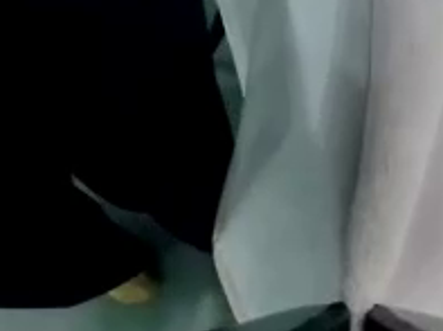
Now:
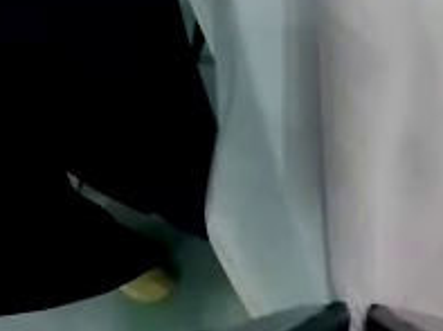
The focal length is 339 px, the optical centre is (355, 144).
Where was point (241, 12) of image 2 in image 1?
[297, 45]
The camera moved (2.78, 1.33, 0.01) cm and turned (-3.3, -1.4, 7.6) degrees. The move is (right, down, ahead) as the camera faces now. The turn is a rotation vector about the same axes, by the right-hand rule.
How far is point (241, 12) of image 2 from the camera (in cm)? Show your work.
Match in image 1: (297, 45)
Lens distortion: too large to triangulate
Depth ≈ 17.2 cm
